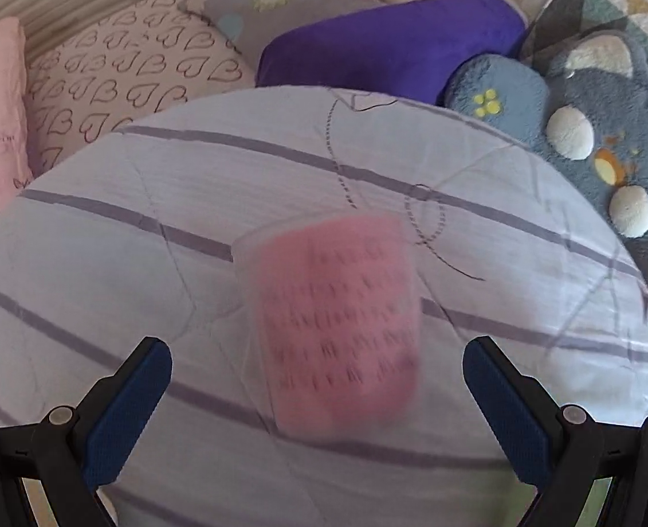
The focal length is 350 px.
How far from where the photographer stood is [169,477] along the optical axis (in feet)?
0.41

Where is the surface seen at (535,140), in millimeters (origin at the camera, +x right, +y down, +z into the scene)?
(394, -220, 540)

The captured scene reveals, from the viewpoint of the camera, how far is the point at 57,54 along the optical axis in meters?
0.79

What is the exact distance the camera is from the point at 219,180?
0.17 meters

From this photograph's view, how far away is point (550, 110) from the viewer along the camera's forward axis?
1.650 ft

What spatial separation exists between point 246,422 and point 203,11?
110.3cm

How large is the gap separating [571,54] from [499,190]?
0.57 m

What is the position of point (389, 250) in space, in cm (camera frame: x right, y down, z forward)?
(2.2, -0.4, 11.5)

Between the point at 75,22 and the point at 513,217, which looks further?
the point at 75,22

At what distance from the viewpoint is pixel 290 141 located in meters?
0.19

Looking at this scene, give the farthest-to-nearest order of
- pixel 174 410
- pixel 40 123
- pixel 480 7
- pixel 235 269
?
pixel 40 123
pixel 480 7
pixel 235 269
pixel 174 410

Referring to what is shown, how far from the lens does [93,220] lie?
0.524ft

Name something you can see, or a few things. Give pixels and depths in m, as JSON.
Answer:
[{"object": "striped white cloth", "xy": [151, 262], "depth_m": 0.157}, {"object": "pink translucent cup", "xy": [332, 319], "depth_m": 0.105}, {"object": "heart-print pillow", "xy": [134, 73], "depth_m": 0.758}]

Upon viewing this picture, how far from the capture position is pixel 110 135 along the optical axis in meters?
0.18

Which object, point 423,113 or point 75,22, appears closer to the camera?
point 423,113

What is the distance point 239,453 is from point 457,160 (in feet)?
0.63

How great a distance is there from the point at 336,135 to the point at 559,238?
0.15 metres

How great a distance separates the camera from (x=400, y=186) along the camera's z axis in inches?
7.17
